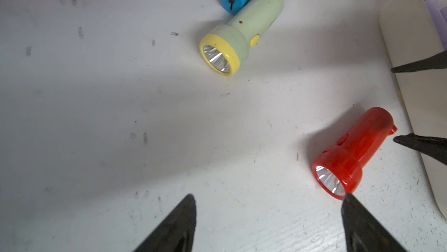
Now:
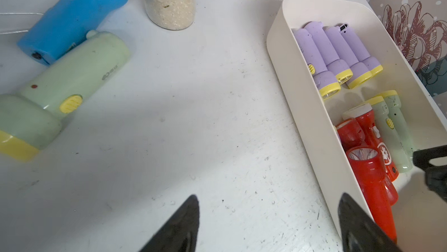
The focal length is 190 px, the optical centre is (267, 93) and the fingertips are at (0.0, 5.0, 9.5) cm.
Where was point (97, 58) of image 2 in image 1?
[269, 8]
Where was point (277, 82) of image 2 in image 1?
[386, 55]
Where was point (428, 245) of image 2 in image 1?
out of view
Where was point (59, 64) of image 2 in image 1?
[248, 8]
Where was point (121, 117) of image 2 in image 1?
[273, 60]
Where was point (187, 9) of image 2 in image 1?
out of view
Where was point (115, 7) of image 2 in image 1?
out of view
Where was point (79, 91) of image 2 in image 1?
[259, 32]
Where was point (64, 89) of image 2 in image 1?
[254, 28]
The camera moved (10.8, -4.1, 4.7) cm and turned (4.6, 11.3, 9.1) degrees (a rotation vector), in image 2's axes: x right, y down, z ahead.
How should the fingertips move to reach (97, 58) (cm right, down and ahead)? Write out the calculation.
In image 1: (269, 8)
Lens distortion: small
With the camera's turn undone = (269, 8) rotated by (-4.6, -11.3, -9.1) degrees = (219, 28)
Disparity in x = 219 - 97 = 122 px
Pixels from centre = 219 - 267 = -48 px
Depth = (focal length * move right - pixels from centre * move ahead) / disparity = (190 * 10.8 - (-48) * 4.7) / 122 = (2052 - (-225.6)) / 122 = 2277.6 / 122 = 18.7 cm
Right of the camera ≈ -16.8 cm
Down from the camera ≈ -3.2 cm
From the fingertips = (right, down, depth) - fingertips = (-16.8, -3.2, 18.7) - (0.0, 5.0, 9.5) = (-16.8, -8.2, 9.2) cm
If I closed now, would that point be between the fingertips? no
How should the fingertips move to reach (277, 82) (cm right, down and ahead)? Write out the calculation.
In image 1: (386, 55)
Lens distortion: small
With the camera's turn undone = (386, 55) rotated by (-4.6, -11.3, -9.1) degrees = (332, 60)
Disparity in x = 332 - 277 = 55 px
Pixels from centre = 332 - 267 = 65 px
Depth = (focal length * move right - pixels from centre * move ahead) / disparity = (190 * 10.8 - 65 * 4.7) / 55 = (2052 - 305.5) / 55 = 1746.5 / 55 = 31.8 cm
Right of the camera = (x - centre x) * depth / focal length = (277 - 267) * 31.8 / 190 = 1.7 cm
Down from the camera = (y - centre y) * depth / focal length = (82 - 93) * 31.8 / 190 = -1.8 cm
From the fingertips = (right, down, depth) - fingertips = (1.7, -1.8, 31.8) - (0.0, 5.0, 9.5) = (1.7, -6.8, 22.3) cm
If I closed now, would that point be between the fingertips? no
